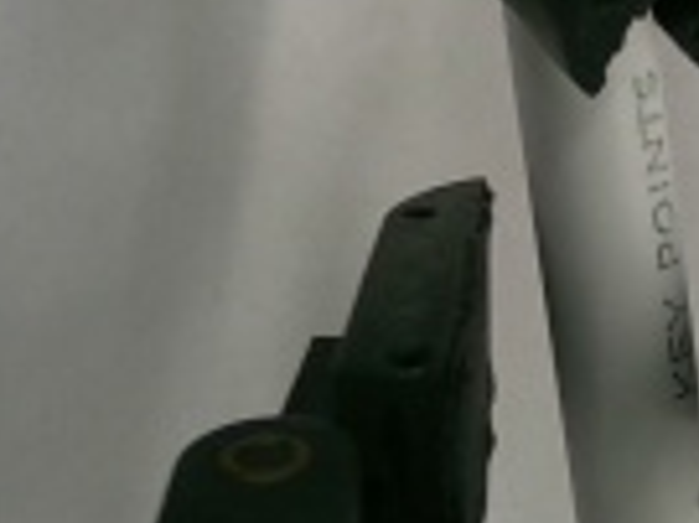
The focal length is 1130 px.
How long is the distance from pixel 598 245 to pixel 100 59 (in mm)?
69

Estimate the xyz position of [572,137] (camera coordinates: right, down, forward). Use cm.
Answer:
(1.8, -1.0, 8.9)

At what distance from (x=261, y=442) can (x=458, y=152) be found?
0.304 feet

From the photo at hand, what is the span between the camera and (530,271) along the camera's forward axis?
161 millimetres

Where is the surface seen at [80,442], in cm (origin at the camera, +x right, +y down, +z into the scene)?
(-2.9, 2.0, 13.1)

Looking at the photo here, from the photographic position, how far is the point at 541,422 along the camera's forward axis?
16.0cm

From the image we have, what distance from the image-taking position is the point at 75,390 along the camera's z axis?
13.1 centimetres

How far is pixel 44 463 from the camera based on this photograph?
13.0cm

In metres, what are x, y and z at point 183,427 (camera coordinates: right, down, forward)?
(-0.018, 0.019, 0.137)

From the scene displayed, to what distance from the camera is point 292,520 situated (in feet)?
0.208

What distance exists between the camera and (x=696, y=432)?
3.67 inches

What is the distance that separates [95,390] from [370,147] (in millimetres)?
46

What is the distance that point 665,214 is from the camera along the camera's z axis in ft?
0.297

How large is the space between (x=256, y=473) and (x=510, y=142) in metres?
0.102

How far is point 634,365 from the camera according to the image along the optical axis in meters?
0.091

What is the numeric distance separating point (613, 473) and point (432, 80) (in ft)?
0.251

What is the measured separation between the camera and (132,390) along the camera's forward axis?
0.134 m
